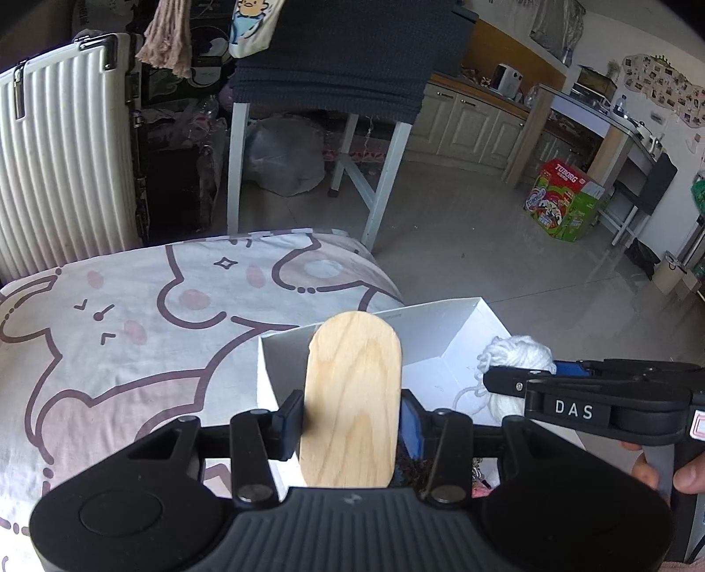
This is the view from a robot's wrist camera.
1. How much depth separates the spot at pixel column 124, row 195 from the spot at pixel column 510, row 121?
roughly 110.7 cm
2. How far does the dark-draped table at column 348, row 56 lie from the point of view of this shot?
roughly 44.3 cm
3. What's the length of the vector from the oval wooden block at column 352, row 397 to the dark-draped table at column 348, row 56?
roughly 58.9 cm
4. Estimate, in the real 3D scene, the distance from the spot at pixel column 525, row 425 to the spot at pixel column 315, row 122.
roughly 122.3 cm
